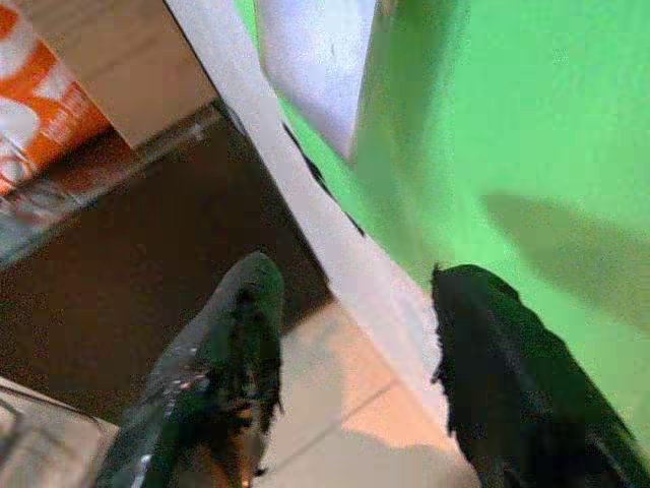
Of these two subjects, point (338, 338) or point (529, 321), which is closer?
point (529, 321)

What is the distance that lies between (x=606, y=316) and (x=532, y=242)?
0.03 metres

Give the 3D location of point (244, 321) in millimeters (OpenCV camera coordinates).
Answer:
(-15, 14, 73)

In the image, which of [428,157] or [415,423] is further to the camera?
[415,423]

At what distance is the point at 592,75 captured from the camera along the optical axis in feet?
0.25

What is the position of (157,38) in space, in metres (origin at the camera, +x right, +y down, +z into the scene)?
(-0.232, -0.282, 0.559)

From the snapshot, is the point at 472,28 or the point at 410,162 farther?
the point at 410,162

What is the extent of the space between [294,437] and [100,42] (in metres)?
0.74

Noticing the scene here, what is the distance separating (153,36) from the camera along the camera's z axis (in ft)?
1.82

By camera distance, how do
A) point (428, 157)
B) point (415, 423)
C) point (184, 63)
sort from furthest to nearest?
point (415, 423)
point (184, 63)
point (428, 157)

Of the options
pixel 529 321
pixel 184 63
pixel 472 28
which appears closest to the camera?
pixel 529 321

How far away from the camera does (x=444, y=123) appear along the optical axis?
5.01 inches

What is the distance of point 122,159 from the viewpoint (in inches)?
24.62

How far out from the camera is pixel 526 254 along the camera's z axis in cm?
12.9

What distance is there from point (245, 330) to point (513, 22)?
8.4 cm

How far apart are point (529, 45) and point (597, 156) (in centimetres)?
2.7

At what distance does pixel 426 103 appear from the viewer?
0.428 ft

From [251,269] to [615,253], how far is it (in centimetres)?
8.5

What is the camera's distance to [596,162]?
3.36 inches

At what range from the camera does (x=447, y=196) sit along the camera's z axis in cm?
15.4

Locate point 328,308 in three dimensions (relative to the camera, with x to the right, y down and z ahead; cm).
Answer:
(0.7, 15.1, 92.5)

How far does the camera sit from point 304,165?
0.40 metres

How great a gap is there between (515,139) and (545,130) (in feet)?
0.04
